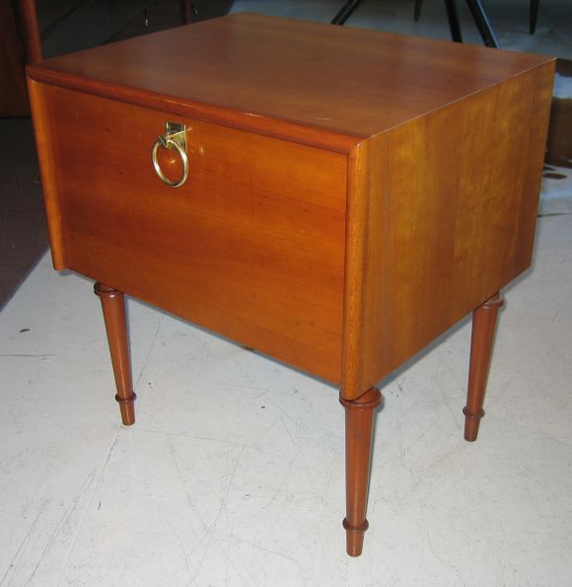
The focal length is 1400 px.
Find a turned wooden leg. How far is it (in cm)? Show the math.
Position in the image: (357, 465)
Edges: (353, 555), (361, 396)
Size in pixels = sqrt((361 - 353)^2 + (555 - 396)^2) = 159 px
Actual size: about 21.4 cm
Depth = focal length * actual size / size in pixels = 1400 * 21.4 / 159 = 188.4 cm
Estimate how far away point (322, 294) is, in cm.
172.1
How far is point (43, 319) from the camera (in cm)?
259.6
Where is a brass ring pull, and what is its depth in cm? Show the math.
Position in the image: (178, 146)
Edges: (172, 123), (172, 186)
Size in pixels = 186 - 123 = 63 px
Actual size: about 8.0 cm
Depth = focal length * actual size / size in pixels = 1400 * 8.0 / 63 = 177.8 cm
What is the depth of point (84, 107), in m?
1.883
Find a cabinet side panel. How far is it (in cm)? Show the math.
Position in the image: (441, 220)
Edges: (346, 395), (550, 63)
Size in pixels = sqrt((550 - 346)^2 + (395 - 63)^2) = 390 px
Actual size: about 49.6 cm
Depth = focal length * actual size / size in pixels = 1400 * 49.6 / 390 = 178.1 cm
